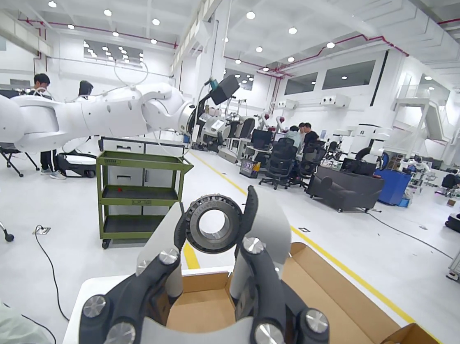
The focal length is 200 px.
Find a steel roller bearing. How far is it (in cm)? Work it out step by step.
Pixel: (219, 242)
Edge pixels: (208, 253), (217, 194)
Span in pixels = sqrt((217 - 208)**2 + (253 - 194)**2) = 60 px
True span ~ 3.6 cm
Depth = focal length * true span / span in pixels = 200 * 3.6 / 60 = 12.0 cm
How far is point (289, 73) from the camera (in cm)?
643.5
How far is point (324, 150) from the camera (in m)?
3.43
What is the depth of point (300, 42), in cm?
511.9
